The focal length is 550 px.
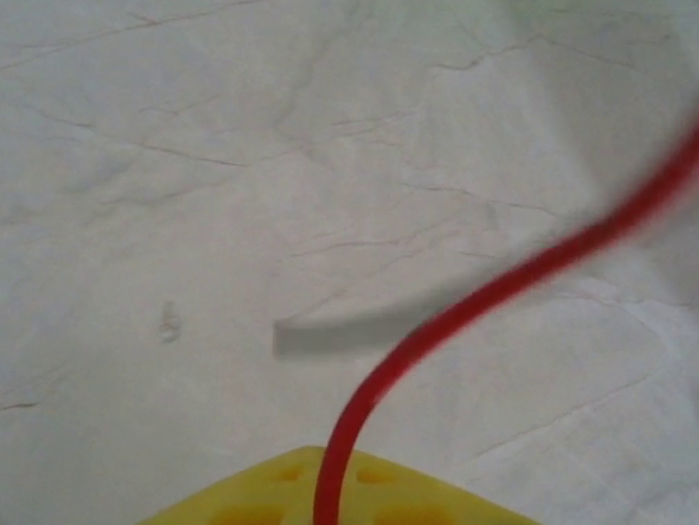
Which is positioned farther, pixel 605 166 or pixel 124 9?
pixel 605 166

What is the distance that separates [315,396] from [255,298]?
35 millimetres

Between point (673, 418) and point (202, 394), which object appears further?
point (673, 418)

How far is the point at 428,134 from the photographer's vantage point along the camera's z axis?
0.205m

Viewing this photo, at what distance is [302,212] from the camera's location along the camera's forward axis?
0.175 meters

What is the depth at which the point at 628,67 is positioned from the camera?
274 millimetres

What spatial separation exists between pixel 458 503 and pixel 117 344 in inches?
4.08

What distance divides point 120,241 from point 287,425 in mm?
71

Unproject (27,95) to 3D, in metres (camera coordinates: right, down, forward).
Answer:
(-0.087, -0.045, 0.143)

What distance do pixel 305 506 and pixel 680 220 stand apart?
263mm

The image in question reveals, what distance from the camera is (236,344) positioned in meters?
0.156

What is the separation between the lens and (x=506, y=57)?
234mm

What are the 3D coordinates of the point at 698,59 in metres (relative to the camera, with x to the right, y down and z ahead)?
(0.190, -0.111, 0.306)

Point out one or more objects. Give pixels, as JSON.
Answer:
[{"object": "thin red cable", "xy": [514, 275]}]

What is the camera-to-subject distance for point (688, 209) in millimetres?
274

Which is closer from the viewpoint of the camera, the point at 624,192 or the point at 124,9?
the point at 124,9

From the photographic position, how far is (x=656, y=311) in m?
0.247

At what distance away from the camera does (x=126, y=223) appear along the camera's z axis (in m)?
0.148
